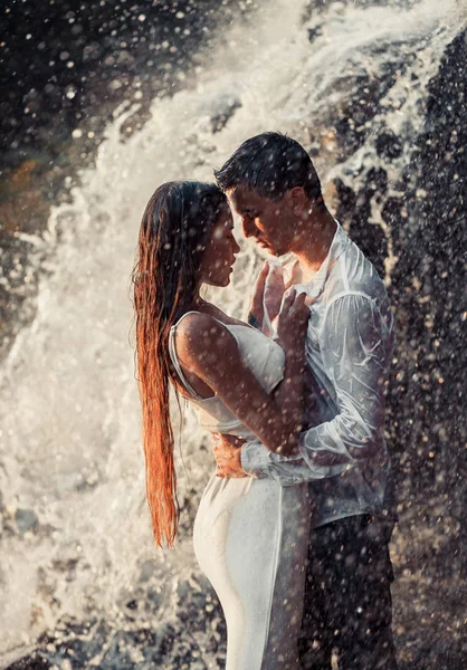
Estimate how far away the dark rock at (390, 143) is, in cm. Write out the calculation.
Opposite edges: (390, 131), (390, 159)
Real size ≈ 13.9 cm
Size in the image = 159 - 131 = 28 px
Focal length ≈ 850 px
Distance from the camera = focal length × real size / size in the image = 850 × 13.9 / 28 = 422.0 cm
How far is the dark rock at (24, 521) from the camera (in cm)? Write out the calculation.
Opposite edges: (23, 508), (23, 533)
Real size ≈ 15.0 cm
Size in the image = 533 - 508 = 25 px
Distance from the camera = focal length × real size / size in the image = 850 × 15.0 / 25 = 510.0 cm
